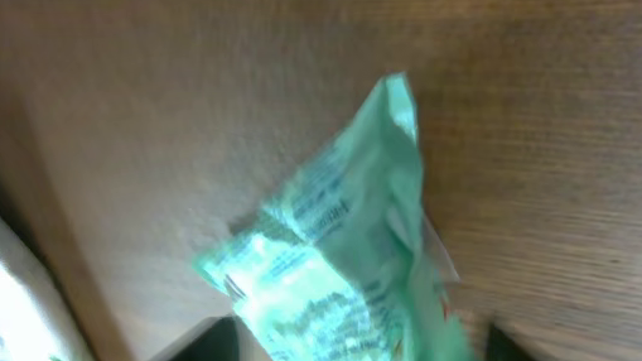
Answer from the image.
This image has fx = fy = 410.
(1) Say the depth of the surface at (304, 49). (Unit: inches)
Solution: 5.4 in.
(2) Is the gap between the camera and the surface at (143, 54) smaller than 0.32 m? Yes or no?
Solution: Yes.
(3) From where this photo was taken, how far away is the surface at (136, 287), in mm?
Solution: 231 mm.
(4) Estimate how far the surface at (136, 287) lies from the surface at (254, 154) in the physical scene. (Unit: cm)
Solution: 12.3 cm.
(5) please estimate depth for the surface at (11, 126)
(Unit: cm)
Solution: 22.4 cm.
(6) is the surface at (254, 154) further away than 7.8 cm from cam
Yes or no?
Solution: Yes.
